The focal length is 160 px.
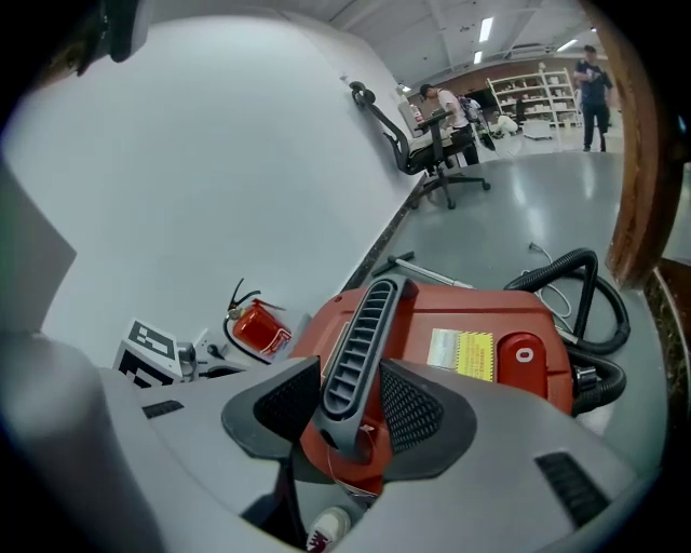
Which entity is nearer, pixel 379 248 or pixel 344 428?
pixel 344 428

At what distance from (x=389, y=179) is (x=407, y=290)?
1.384 meters

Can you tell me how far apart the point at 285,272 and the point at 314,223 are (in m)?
0.275

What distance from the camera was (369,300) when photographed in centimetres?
12.3

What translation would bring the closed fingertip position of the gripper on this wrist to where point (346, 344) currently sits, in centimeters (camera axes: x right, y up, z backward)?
(0.7, 0.5, -0.8)

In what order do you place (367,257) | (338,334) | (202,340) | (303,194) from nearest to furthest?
1. (338,334)
2. (202,340)
3. (303,194)
4. (367,257)

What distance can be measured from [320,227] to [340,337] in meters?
0.686

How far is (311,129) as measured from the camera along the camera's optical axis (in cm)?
68.4

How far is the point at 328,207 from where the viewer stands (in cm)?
79.0

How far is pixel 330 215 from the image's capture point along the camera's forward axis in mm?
802

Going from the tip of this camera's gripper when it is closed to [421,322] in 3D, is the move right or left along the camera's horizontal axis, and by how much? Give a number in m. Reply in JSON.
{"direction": "right", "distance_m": 0.072}

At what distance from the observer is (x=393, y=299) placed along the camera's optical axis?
121mm

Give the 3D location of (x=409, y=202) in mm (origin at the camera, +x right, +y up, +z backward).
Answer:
(595, 721, -1392)

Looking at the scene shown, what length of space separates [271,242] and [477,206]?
1.292m

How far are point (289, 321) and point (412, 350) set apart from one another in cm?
62.2

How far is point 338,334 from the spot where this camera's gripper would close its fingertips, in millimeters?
60

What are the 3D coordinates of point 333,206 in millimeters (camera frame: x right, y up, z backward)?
(-71, 379, -810)

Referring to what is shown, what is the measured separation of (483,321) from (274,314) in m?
0.574

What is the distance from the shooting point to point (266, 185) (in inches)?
22.30

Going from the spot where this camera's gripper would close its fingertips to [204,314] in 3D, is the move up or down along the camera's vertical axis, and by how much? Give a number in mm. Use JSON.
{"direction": "down", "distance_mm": 67}

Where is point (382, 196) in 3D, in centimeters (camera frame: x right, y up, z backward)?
(27.2, 62.6, -113.2)

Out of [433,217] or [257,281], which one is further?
[433,217]

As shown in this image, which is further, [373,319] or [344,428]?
[373,319]

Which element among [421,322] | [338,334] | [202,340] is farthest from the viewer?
[202,340]

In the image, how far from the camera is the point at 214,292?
1.507 ft

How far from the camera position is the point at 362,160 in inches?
38.23

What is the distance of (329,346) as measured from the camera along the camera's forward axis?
0.161m
